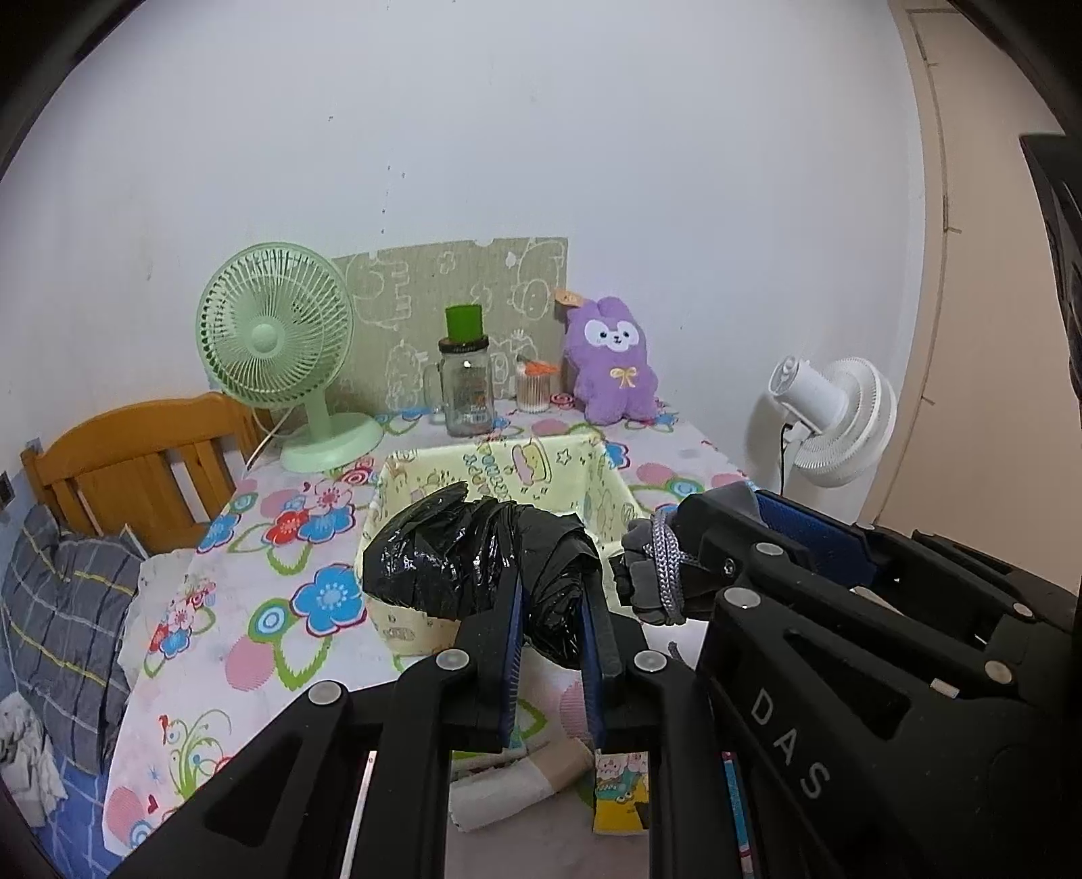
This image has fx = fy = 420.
To carry the green desk fan over to the purple plush, should the arm head toward the left side of the frame?

no

If the photo were rotated 180 degrees, which side of the green desk fan would the purple plush be on, left or right?

left

Would the purple plush take up more of the picture if it were relocated to the green desk fan's position?

yes

Which direction should the green desk fan be pushed, toward the camera or away from the camera, so it ends up the same distance from the lens as the pouch?

toward the camera

